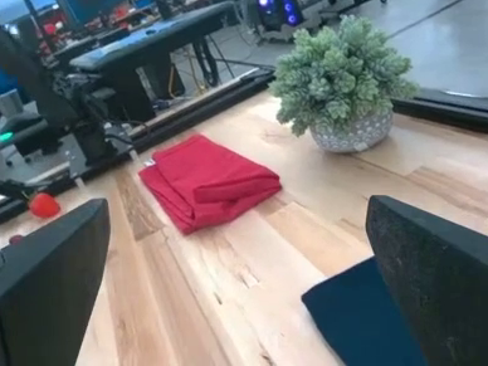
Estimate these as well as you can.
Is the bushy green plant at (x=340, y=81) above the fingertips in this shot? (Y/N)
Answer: Y.
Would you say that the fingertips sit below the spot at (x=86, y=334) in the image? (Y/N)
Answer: N.
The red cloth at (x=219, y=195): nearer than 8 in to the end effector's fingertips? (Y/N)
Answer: N.
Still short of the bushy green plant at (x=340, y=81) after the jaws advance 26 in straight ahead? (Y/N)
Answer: N.
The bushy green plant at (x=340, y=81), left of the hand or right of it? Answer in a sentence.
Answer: The lateral correction needed for the bushy green plant at (x=340, y=81) is to the right.
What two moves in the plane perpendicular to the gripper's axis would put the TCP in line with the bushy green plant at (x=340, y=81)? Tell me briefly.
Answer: It's 5.0 in to the right and 1.2 in down.
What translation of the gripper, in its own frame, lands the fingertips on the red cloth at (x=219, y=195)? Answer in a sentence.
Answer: Move the gripper 0.4 in to the right, 6.4 in down and 12.4 in forward.
